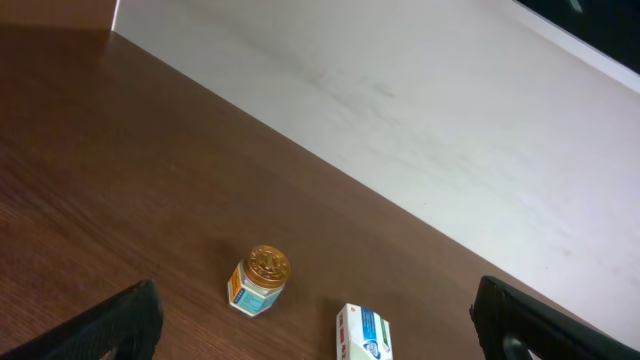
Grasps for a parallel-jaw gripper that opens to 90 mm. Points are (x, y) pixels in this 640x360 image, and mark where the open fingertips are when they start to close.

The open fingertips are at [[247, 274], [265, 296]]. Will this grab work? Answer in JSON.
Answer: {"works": false, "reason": "too_narrow"}

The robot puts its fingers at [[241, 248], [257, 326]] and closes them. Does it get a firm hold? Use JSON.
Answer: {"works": true}

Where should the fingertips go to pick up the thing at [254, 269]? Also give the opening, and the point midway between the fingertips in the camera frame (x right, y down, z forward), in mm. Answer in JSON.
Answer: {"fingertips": [[224, 267], [287, 303]], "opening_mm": 65, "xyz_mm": [-59, 93, 289]}

